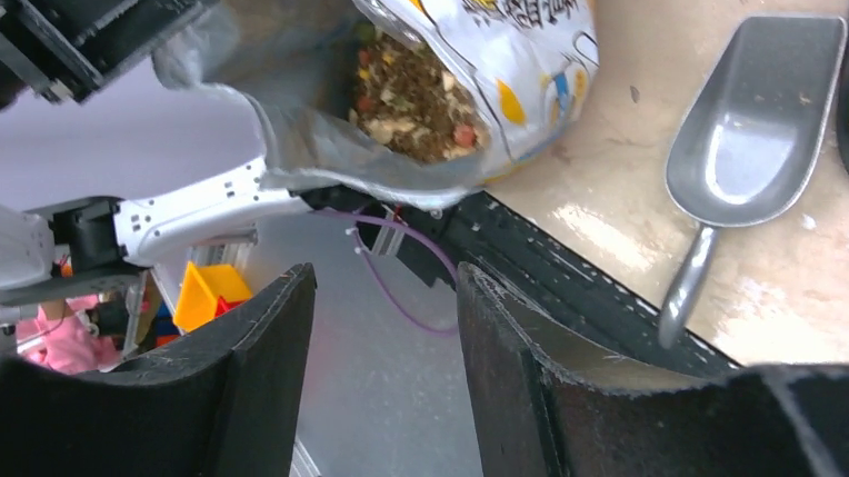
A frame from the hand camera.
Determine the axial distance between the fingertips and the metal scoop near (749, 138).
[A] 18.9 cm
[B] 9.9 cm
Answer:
A
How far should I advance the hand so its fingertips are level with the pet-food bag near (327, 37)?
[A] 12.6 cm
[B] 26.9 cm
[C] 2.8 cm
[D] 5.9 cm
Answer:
B
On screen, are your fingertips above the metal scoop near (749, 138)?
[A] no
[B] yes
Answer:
A
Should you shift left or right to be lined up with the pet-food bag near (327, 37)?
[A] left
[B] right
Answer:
A
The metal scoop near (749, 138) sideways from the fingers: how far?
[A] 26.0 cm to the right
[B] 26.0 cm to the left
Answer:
A
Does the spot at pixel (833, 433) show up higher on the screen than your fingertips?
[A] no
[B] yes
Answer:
A
